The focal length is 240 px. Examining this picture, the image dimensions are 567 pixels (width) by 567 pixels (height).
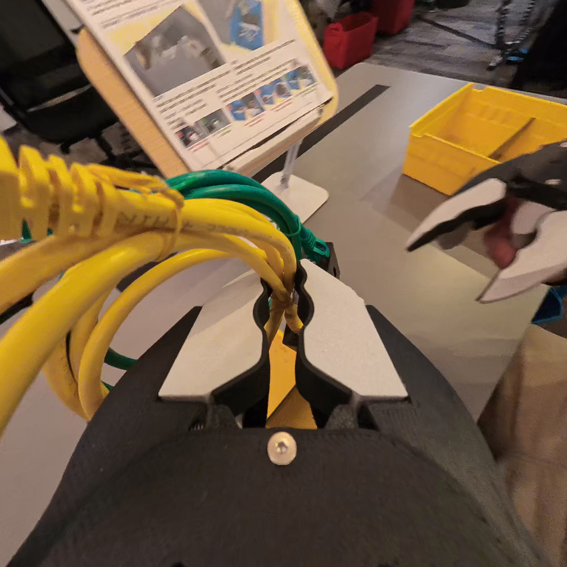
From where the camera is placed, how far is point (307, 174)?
0.594m

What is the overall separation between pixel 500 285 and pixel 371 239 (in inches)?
12.26

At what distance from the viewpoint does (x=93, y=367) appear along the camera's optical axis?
78 millimetres

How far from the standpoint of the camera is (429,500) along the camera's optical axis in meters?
0.042

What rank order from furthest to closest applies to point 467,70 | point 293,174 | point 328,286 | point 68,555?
point 467,70 > point 293,174 > point 328,286 > point 68,555

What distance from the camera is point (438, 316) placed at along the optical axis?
1.251 feet

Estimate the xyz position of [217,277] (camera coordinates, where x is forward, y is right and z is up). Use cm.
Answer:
(47.6, -13.3, 1.3)

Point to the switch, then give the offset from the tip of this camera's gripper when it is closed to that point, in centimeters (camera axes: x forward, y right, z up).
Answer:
(330, 260), offset (2.9, 3.3, 0.6)

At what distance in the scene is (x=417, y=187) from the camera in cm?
52.4

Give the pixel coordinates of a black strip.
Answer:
[337, 116]

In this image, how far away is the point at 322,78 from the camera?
16.28 inches

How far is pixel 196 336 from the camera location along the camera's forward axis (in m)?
0.080

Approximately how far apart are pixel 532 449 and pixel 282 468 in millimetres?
437

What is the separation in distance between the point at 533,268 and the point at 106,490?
0.246 m

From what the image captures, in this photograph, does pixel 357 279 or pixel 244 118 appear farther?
pixel 357 279

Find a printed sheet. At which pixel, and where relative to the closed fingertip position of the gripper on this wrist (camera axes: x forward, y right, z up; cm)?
(214, 76), offset (20.3, -10.0, 29.0)

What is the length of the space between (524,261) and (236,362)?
0.217 meters

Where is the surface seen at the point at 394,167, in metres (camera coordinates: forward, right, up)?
(0.565, 0.264, 0.275)

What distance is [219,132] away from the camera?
353 mm
